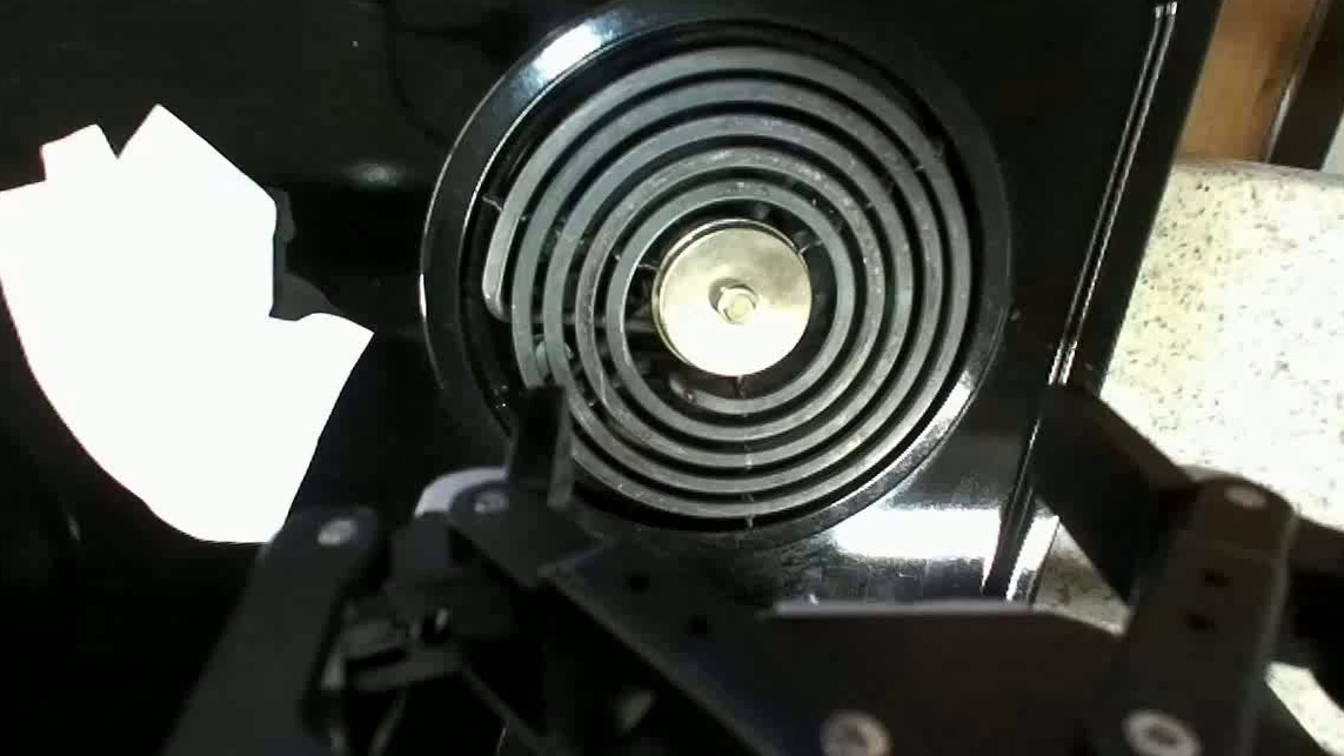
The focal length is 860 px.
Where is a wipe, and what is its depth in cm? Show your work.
Location: (160, 345)
Edges: (46, 146), (297, 487)
Size in the image = sqrt((297 - 46)**2 + (487 - 146)**2) = 423 px
Actual size ~ 15.3 cm
Depth = focal length * actual size / size in the image = 860 * 15.3 / 423 = 31.1 cm
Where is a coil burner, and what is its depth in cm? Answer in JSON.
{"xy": [733, 298], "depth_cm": 33.0}
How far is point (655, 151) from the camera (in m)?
0.31
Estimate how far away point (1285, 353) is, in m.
0.45
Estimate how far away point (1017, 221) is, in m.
0.35
